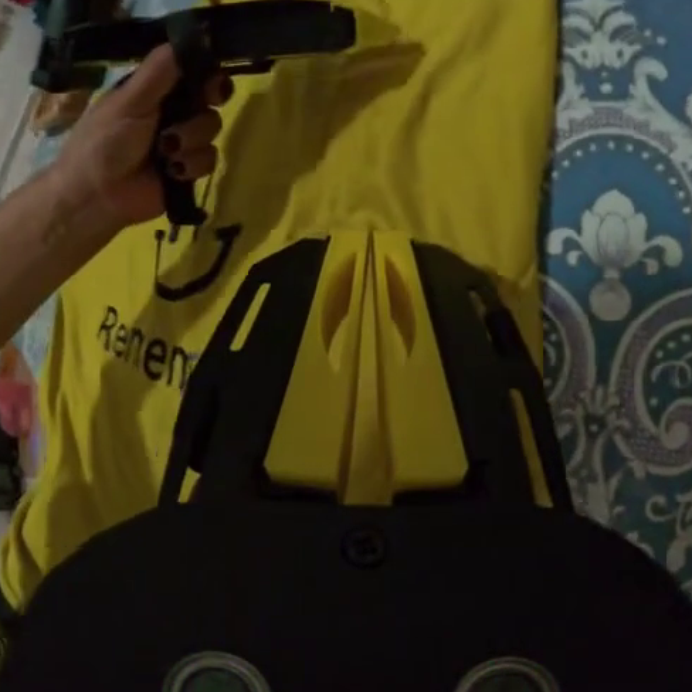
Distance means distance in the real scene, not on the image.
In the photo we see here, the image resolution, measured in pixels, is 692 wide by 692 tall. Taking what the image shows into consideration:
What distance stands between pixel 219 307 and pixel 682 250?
316mm

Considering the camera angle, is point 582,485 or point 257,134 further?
point 257,134

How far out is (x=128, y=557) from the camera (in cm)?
5.1

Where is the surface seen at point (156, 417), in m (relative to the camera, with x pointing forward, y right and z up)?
(0.355, -0.175, -0.073)

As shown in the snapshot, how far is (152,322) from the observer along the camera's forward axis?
38.0 cm

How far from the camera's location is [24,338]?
0.742 m

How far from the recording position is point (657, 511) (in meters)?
0.148

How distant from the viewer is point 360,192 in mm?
244

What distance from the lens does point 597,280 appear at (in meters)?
0.170

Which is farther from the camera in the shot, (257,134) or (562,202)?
(257,134)

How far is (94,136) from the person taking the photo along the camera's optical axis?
18.0cm

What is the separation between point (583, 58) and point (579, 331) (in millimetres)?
163

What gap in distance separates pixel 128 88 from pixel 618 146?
272mm

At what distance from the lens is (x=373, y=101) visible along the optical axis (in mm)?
244

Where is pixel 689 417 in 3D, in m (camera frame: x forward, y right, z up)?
(0.143, 0.154, -0.043)

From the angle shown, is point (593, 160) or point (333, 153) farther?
point (333, 153)

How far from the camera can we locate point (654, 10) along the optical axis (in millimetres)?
138

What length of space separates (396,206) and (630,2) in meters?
0.211

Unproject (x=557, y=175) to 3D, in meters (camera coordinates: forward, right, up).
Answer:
(0.180, 0.114, 0.086)

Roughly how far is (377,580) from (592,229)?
0.624 feet

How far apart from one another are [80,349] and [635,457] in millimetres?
597
